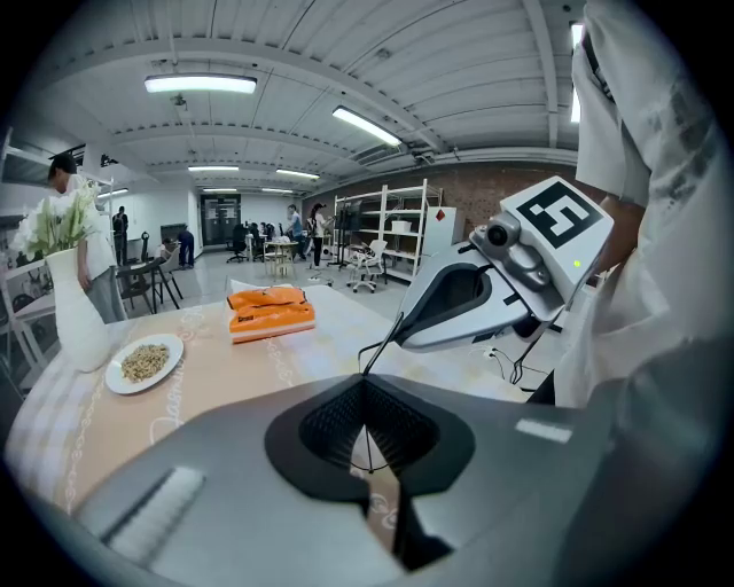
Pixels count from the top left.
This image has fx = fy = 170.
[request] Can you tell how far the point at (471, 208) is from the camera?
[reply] 273.6 cm
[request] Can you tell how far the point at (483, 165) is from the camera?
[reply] 238.3 cm
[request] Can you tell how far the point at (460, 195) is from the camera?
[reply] 283.8 cm
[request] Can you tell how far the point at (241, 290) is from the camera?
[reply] 27.9 cm
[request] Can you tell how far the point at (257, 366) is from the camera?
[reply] 22.6 cm
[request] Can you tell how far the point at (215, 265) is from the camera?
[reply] 390.1 cm
